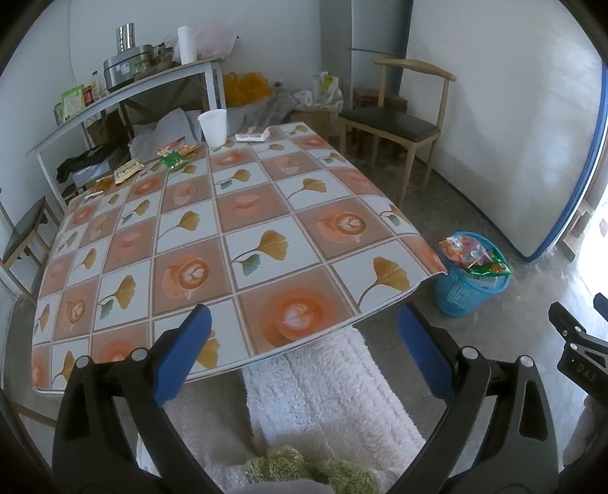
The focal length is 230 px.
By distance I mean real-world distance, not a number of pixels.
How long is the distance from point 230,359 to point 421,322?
0.524 ft

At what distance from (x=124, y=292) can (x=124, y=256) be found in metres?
0.072

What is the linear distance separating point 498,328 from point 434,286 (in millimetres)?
336

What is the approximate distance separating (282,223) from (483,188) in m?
1.300

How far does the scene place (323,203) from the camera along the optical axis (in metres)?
0.333

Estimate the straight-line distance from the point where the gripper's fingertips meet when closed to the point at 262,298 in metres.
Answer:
0.104

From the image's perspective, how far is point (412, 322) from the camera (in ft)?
0.312

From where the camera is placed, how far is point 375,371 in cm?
22.1

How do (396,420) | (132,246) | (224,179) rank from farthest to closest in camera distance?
(224,179)
(132,246)
(396,420)

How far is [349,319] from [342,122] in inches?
38.97

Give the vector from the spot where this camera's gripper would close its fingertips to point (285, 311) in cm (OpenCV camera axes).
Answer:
(-1.9, 3.0, 8.3)

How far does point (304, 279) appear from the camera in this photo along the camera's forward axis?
24.0cm

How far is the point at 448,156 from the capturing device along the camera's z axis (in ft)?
4.023

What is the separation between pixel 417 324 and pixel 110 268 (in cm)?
36.8

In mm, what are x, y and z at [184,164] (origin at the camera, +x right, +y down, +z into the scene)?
(-279, -179, 467)

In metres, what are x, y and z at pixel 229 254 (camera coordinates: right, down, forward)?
(-0.091, 0.014, 0.268)

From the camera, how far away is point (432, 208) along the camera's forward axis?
1123 mm

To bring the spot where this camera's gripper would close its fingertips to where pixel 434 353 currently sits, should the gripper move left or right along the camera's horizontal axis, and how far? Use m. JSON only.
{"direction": "right", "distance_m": 0.050}

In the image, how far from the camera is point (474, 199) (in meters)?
1.117

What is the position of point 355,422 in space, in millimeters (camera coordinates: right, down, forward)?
(47, 175, 173)

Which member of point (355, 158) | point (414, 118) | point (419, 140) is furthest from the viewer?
point (355, 158)

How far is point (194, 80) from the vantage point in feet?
4.422

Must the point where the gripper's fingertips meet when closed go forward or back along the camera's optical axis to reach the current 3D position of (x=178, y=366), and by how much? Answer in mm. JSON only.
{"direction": "back", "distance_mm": 60}

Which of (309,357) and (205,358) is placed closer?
(205,358)

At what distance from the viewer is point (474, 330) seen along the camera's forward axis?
24.86 inches

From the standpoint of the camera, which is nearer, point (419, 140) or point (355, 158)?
point (419, 140)
